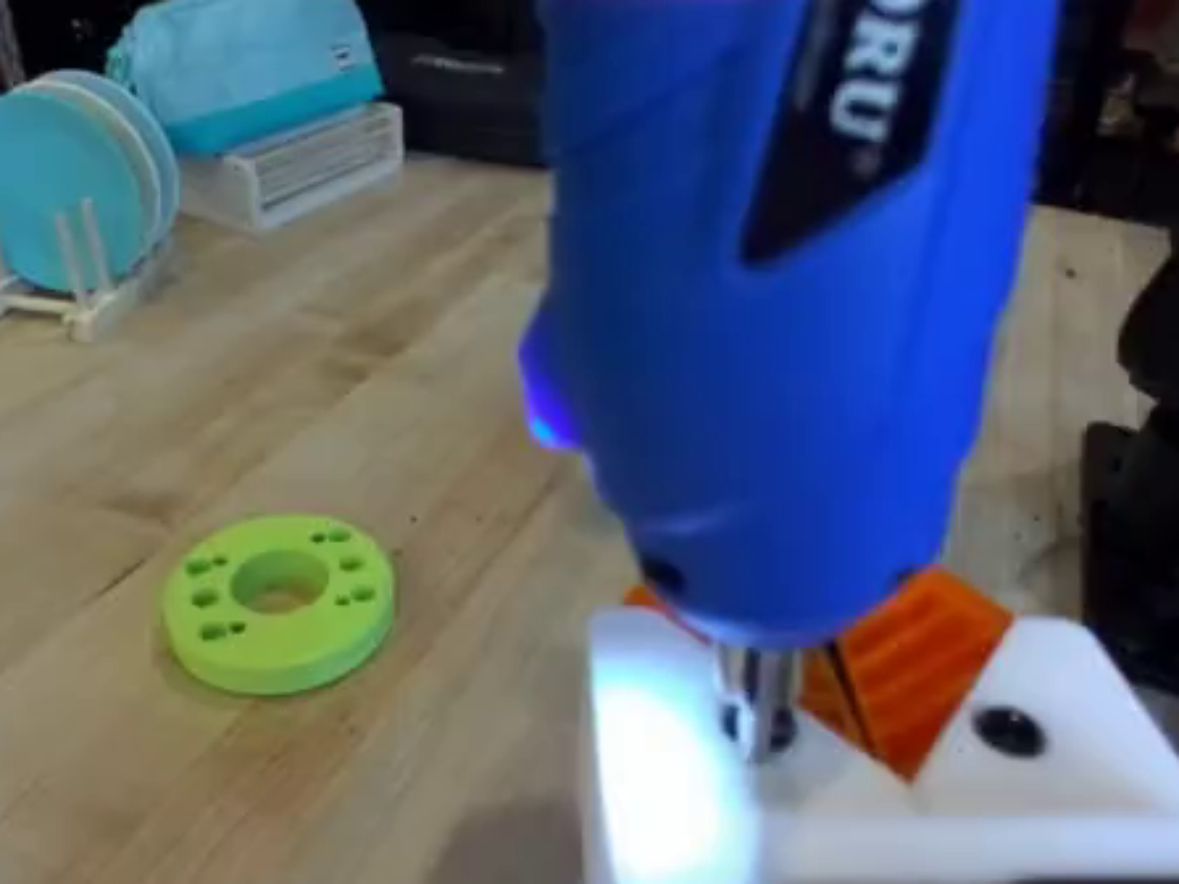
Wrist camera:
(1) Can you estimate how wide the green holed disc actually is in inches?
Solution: 3.5 in
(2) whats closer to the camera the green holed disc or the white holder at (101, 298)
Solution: the green holed disc
